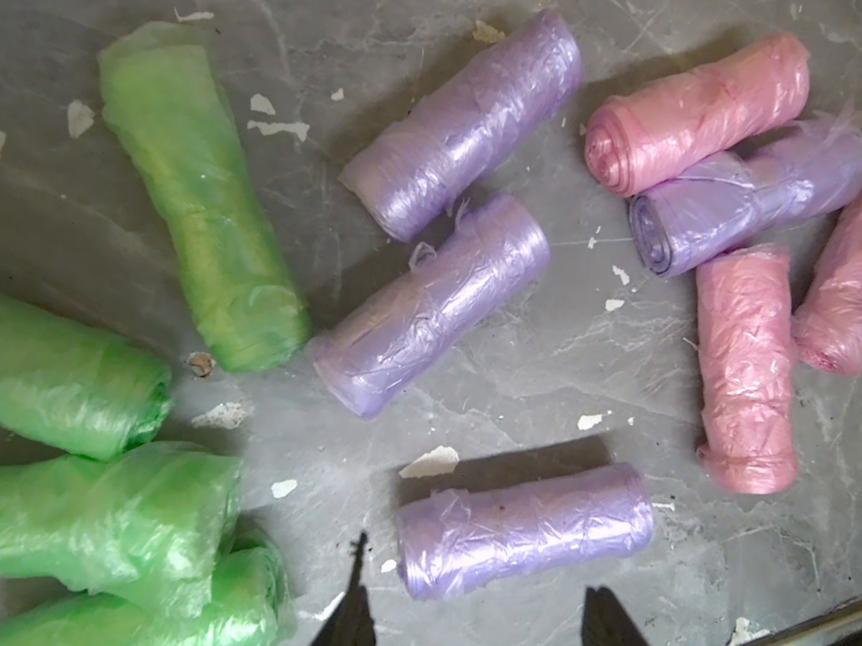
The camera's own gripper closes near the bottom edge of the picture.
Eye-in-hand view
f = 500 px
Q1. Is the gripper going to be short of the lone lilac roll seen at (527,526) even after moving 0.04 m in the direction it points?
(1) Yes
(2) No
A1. (1)

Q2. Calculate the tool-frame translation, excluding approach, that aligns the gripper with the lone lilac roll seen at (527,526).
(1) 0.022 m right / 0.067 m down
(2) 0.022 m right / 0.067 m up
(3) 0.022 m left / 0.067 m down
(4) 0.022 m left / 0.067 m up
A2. (1)

